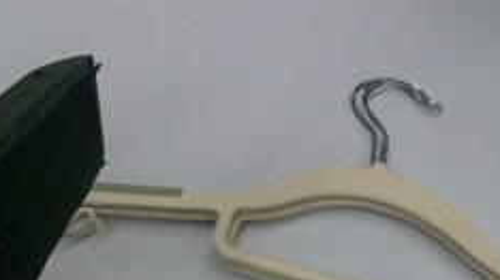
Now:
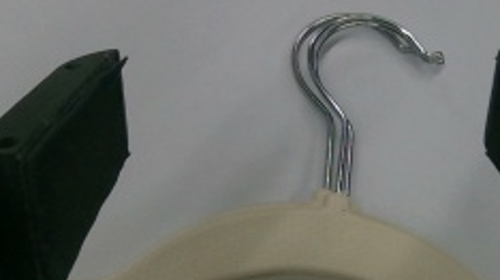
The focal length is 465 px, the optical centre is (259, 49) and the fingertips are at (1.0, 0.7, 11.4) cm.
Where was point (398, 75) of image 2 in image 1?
[414, 117]
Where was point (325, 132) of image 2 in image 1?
[370, 142]
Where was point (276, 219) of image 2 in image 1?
[345, 176]
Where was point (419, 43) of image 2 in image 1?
[428, 97]
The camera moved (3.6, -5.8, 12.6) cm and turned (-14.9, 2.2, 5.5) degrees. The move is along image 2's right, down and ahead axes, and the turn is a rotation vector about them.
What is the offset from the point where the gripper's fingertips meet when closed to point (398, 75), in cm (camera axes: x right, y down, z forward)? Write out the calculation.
Match in image 1: (414, 117)
Lens distortion: small
With the camera's turn undone = (414, 117) rotated by (14.9, -2.2, -5.5) degrees = (394, -19)
Parallax in y = -19 - 75 = -94 px
Pixels from centre = -19 - 49 = -68 px
Depth = (focal length * move down - pixels from centre * move ahead) / parallax = (465 * (-5.8) - (-68) * 12.6) / (-94) = (-2697 - (-856.8)) / (-94) = -1840.2 / (-94) = 19.6 cm
Right of the camera = (x - centre x) * depth / focal length = (398 - 259) * 19.6 / 465 = 5.9 cm
Down from the camera = (y - centre y) * depth / focal length = (75 - 49) * 19.6 / 465 = 1.1 cm
From the fingertips = (right, down, depth) - fingertips = (5.9, 1.1, 19.6) - (1.0, 0.7, 11.4) = (4.9, 0.4, 8.2) cm
Between the fingers? no
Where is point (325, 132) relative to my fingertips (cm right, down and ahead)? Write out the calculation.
Match in image 1: (370, 142)
Lens distortion: small
With the camera's turn undone = (370, 142) rotated by (14.9, -2.2, -5.5) degrees = (352, 10)
Parallax in y = 10 - 132 = -122 px
Pixels from centre = 10 - 49 = -39 px
Depth = (focal length * move down - pixels from centre * move ahead) / parallax = (465 * (-5.8) - (-39) * 12.6) / (-122) = (-2697 - (-491.4)) / (-122) = -2205.6 / (-122) = 18.1 cm
Right of the camera = (x - centre x) * depth / focal length = (325 - 259) * 18.1 / 465 = 2.6 cm
Down from the camera = (y - centre y) * depth / focal length = (132 - 49) * 18.1 / 465 = 3.2 cm
From the fingertips = (right, down, depth) - fingertips = (2.6, 3.2, 18.1) - (1.0, 0.7, 11.4) = (1.6, 2.5, 6.7) cm
Between the fingers? no
